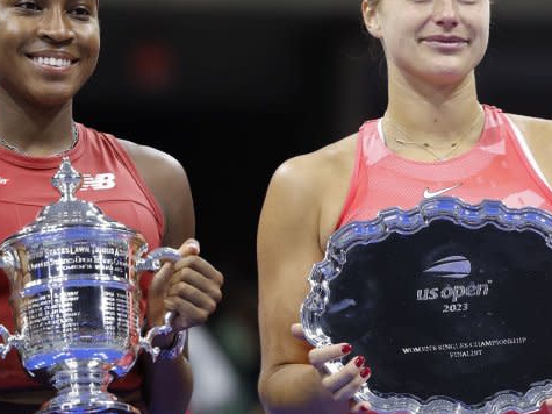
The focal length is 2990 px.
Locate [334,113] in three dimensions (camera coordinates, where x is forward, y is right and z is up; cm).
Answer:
(1994, 39, 62)

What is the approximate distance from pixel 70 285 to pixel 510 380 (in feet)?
2.30

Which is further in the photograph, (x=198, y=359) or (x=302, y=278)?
(x=198, y=359)

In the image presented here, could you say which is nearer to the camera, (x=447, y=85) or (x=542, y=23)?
(x=447, y=85)

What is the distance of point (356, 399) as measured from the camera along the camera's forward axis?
469 cm

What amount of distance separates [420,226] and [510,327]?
0.71 feet

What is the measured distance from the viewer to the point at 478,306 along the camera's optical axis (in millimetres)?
4676

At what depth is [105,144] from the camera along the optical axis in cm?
539

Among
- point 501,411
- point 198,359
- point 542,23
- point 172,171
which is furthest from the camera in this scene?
point 542,23

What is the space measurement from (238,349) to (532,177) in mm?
11138

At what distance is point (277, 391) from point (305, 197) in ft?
1.12

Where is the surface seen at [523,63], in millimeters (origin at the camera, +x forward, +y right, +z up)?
(20030, 1655, 960)

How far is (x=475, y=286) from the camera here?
15.3 ft

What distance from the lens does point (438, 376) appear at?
15.3ft

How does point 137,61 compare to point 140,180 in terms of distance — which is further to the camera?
point 137,61

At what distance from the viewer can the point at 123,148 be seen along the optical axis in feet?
17.8

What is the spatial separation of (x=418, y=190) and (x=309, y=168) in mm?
237

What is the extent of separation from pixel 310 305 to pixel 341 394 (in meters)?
0.18

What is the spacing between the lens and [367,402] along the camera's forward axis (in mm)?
4620

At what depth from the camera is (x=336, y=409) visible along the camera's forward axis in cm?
476

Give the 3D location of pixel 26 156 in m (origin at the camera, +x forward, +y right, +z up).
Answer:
(5.18, -0.43, 0.09)

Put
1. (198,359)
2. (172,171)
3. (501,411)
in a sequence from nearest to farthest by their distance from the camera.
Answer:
(501,411) → (172,171) → (198,359)

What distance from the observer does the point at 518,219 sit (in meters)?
4.66
